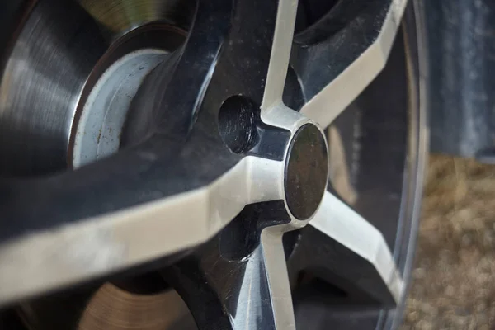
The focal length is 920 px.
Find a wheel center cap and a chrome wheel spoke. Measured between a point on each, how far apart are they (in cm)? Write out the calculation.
Wheel center cap: pixel (306, 172), depth ≈ 55.4 cm
Chrome wheel spoke: pixel (350, 255), depth ≈ 67.3 cm
Gap across the image ≈ 7.4 cm
Depth gap = 67.3 - 55.4 = 11.9 cm
Total distance = sqrt(gap across the image^2 + depth gap^2) = sqrt(7.4^2 + 11.9^2) = 14.0 cm
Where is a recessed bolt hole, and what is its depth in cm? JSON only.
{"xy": [238, 123], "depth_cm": 54.2}
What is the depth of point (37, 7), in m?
0.49
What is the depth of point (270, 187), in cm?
52.9
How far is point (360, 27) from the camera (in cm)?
65.8
